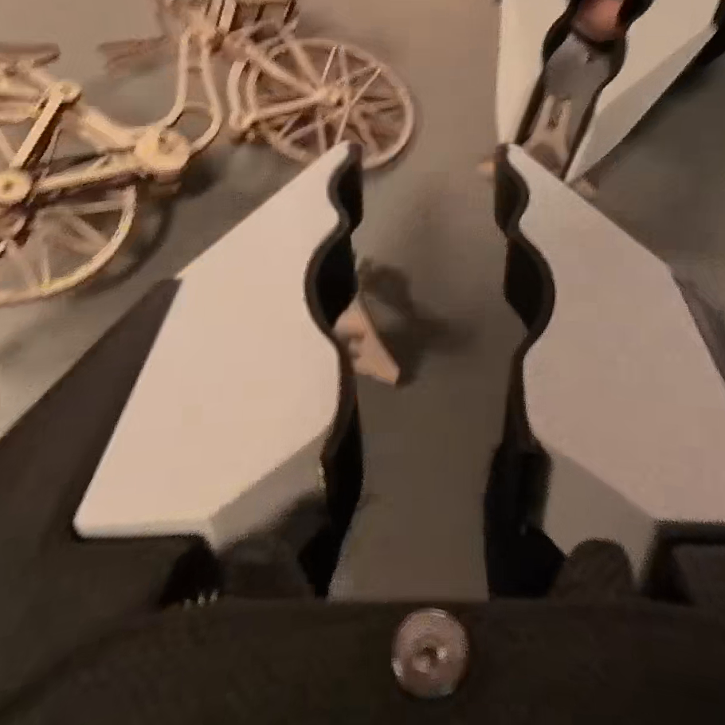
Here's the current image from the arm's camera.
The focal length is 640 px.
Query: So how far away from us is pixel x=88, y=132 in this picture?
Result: Around 21.1 cm.
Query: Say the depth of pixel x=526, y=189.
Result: Its depth is about 11.0 cm.
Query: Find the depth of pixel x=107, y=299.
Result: It's roughly 21.8 cm from the lens.
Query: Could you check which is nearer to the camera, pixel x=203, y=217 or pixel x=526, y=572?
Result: Pixel x=526, y=572 is closer.
